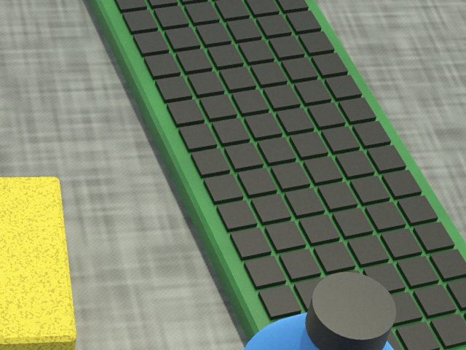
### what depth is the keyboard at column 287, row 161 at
29.6 inches

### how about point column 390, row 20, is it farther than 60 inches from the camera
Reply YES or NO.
NO

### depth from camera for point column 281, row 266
27.7 inches

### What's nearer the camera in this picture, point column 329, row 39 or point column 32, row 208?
Point column 32, row 208

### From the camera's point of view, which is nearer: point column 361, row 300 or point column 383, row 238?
Point column 361, row 300

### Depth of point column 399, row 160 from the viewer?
30.1 inches

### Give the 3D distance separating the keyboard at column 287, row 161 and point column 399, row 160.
2.4 inches

